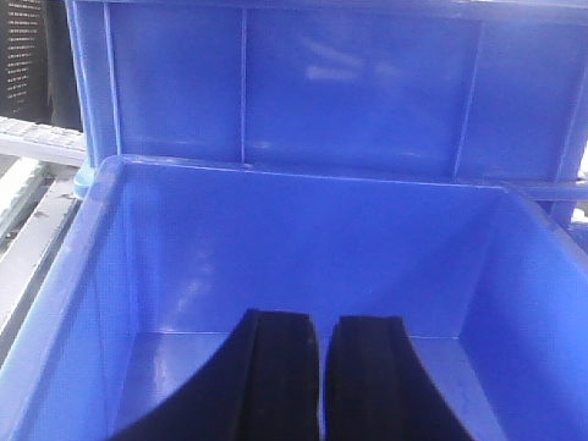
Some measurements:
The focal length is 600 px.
The range from the camera to the spot at pixel <218, 359> is 3.9 inches.
Of the spot at pixel <402, 3> and the spot at pixel <66, 439>, the one sitting further away is the spot at pixel <402, 3>.
The distance from the camera to the spot at pixel <33, 174> is 37.5 inches.
Along the camera's viewing axis, the spot at pixel <204, 325> is 21.5 inches out.
